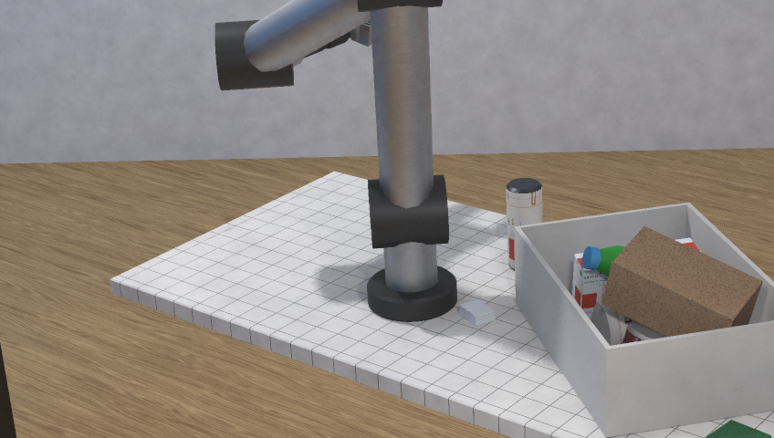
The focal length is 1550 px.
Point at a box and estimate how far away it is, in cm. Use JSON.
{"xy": [677, 287], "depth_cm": 189.0}
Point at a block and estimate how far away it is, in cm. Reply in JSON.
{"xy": [476, 312], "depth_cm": 215.8}
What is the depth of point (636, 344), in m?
1.825
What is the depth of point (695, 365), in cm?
185.4
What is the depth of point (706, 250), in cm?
214.9
